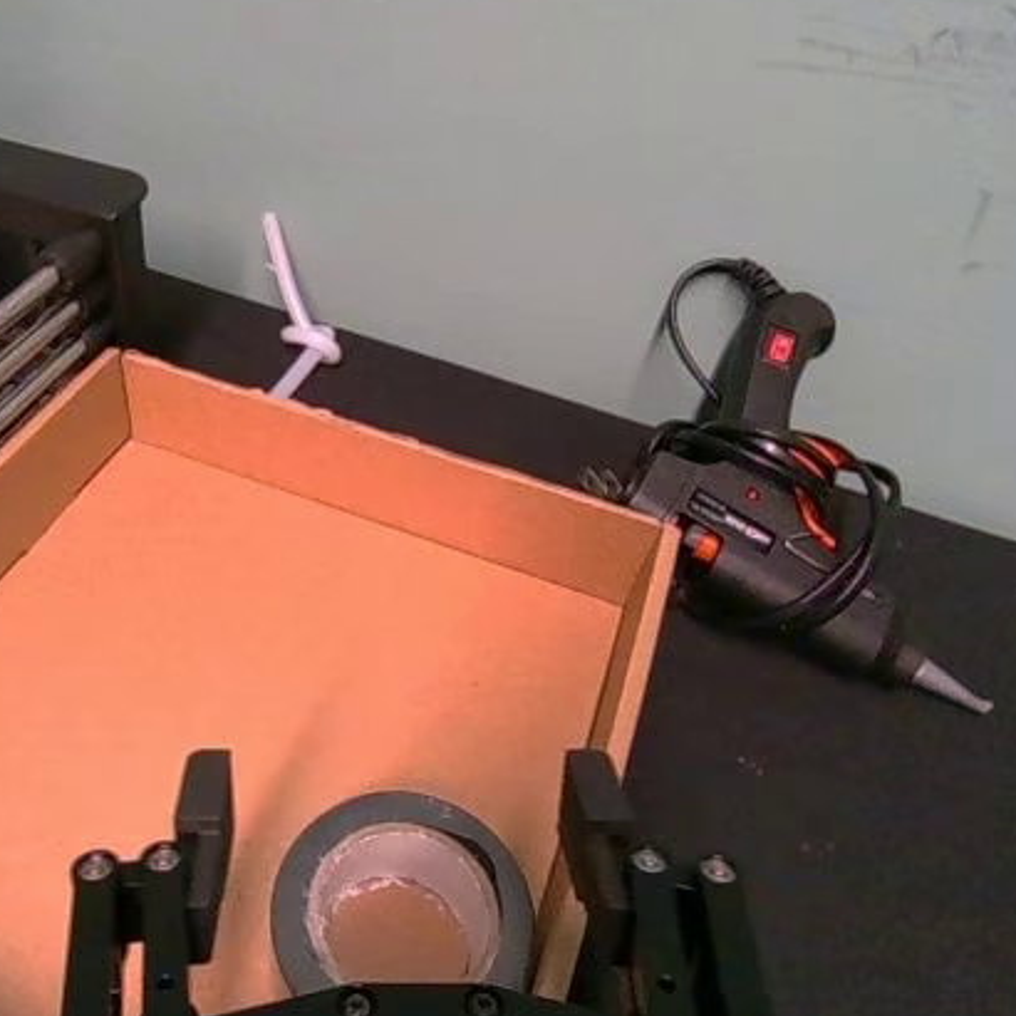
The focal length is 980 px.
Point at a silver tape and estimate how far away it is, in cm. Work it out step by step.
Position in the image: (402, 818)
Opposite edges: (272, 894), (527, 889)
Apparent size = √((527 - 272)² + (894 - 889)²) = 255 px
True size ≈ 5.7 cm
Depth = focal length · true size / apparent size = 980 · 5.7 / 255 = 21.9 cm
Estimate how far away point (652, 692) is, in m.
0.29
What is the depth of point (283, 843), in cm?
25.4
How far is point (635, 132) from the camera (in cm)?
33.0
